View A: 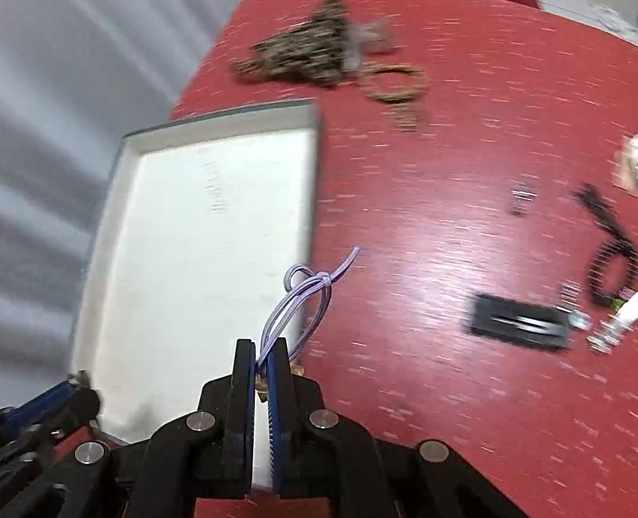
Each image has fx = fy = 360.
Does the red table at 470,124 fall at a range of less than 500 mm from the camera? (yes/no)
yes

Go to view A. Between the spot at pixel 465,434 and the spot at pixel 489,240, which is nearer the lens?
the spot at pixel 465,434

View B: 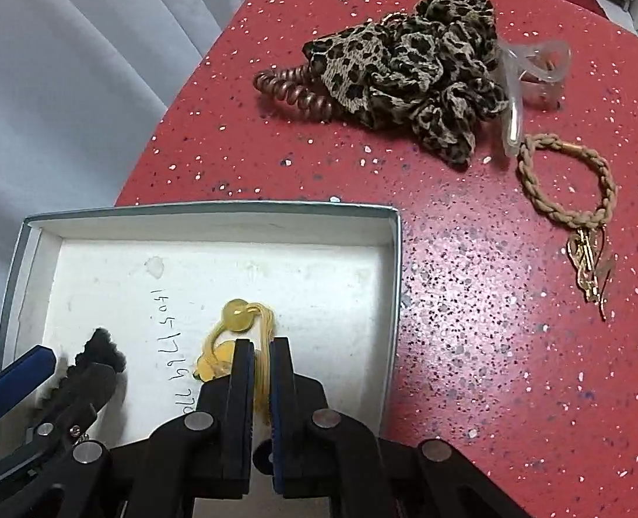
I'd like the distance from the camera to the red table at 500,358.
133 mm

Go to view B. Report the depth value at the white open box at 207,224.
151 mm

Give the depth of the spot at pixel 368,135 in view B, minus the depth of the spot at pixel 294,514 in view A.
-40 mm

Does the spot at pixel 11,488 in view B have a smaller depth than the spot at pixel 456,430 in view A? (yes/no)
yes

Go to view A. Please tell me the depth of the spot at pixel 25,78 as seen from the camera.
312 mm

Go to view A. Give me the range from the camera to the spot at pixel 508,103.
269 mm

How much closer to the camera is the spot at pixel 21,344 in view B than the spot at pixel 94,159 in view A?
304 mm

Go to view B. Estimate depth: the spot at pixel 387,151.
168 mm

